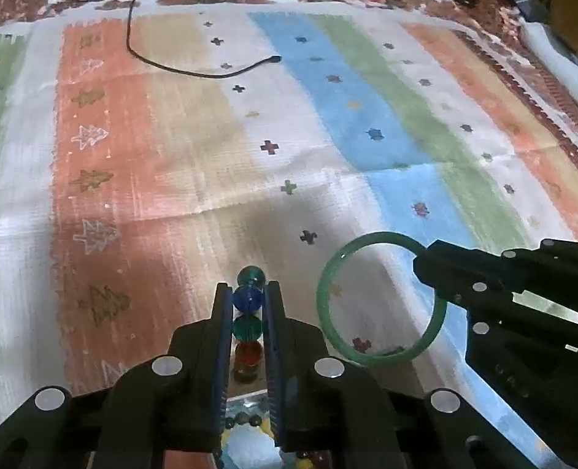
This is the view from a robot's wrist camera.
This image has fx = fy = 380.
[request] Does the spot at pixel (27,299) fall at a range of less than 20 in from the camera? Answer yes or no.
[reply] Yes.
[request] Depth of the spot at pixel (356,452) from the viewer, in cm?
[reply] ~5.8 cm.
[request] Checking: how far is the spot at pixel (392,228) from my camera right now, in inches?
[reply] ~14.9 in.
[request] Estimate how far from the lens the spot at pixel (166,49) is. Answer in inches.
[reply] ~18.3 in.
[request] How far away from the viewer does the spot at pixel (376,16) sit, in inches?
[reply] ~27.2 in.
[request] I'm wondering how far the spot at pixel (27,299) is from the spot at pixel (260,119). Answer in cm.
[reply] ~31.4 cm.
